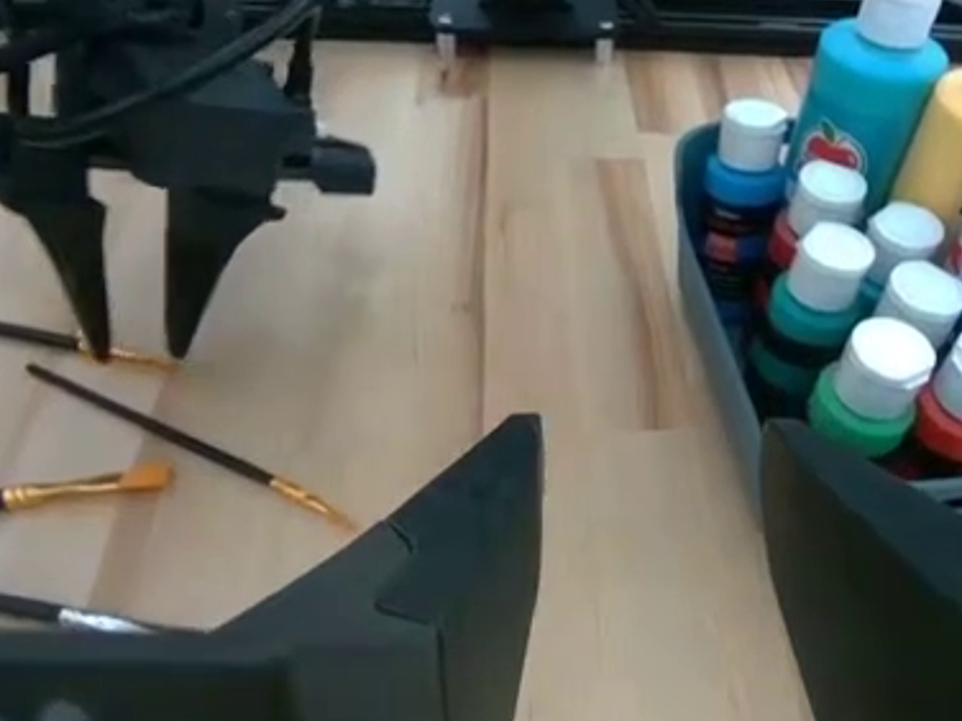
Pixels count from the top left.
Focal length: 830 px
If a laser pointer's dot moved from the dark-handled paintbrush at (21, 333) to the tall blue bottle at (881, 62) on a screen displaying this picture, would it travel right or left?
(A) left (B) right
(B)

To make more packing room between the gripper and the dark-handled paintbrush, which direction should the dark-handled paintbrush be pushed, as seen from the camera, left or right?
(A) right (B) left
(B)

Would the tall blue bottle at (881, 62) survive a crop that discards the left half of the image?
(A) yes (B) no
(A)

